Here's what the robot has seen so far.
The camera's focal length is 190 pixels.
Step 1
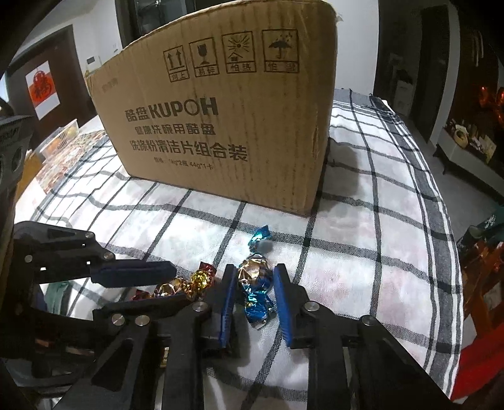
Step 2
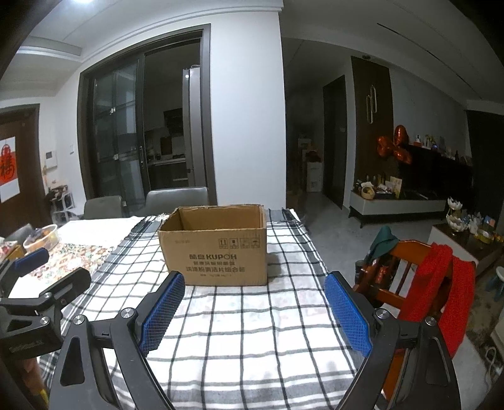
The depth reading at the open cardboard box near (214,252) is thirty-nine centimetres.
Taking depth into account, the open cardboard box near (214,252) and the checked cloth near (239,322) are fifteen centimetres apart.
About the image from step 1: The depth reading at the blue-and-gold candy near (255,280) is eleven centimetres.
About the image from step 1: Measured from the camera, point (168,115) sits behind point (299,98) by four centimetres.
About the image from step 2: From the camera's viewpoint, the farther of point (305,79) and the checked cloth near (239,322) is point (305,79).
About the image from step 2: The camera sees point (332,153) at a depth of three hundred eleven centimetres.
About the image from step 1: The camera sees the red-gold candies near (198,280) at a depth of twelve centimetres.
